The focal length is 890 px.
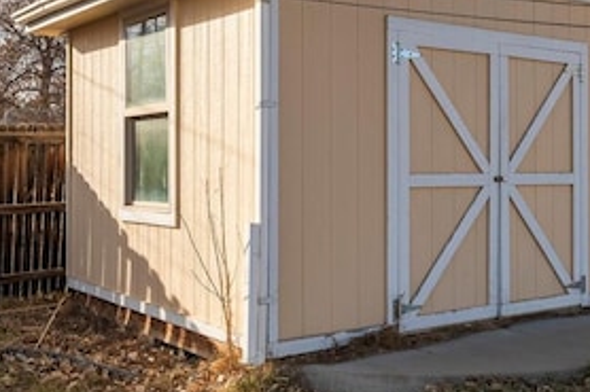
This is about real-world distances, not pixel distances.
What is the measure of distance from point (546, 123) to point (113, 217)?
3.53 meters

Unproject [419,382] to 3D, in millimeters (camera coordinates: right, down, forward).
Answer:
(697, 1035, 5053)

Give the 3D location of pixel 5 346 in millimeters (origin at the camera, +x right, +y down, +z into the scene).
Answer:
(-2098, 1085, 7089)

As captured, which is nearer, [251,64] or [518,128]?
[251,64]

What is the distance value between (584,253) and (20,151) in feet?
17.7

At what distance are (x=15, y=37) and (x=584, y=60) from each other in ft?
71.4

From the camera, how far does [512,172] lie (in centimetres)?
628

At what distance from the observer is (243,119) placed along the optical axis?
5.42m

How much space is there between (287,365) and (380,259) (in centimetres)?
92

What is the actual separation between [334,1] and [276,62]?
59cm

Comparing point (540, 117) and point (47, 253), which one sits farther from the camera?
point (47, 253)

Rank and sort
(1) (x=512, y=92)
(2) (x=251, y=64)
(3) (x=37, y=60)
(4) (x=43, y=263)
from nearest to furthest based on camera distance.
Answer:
1. (2) (x=251, y=64)
2. (1) (x=512, y=92)
3. (4) (x=43, y=263)
4. (3) (x=37, y=60)

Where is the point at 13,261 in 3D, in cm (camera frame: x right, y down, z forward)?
(-261, 59, 898)

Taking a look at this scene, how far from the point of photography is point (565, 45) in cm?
651

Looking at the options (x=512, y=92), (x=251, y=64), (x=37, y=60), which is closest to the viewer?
(x=251, y=64)

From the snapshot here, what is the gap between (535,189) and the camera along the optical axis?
6.45 meters

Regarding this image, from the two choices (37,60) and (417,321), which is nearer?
(417,321)

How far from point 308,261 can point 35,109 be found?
21098 millimetres

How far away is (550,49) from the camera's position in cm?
643

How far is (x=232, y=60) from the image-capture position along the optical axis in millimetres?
5533

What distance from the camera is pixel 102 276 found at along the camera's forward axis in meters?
7.70

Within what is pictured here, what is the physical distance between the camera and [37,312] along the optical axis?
8.35 metres

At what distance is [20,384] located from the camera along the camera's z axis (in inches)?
241
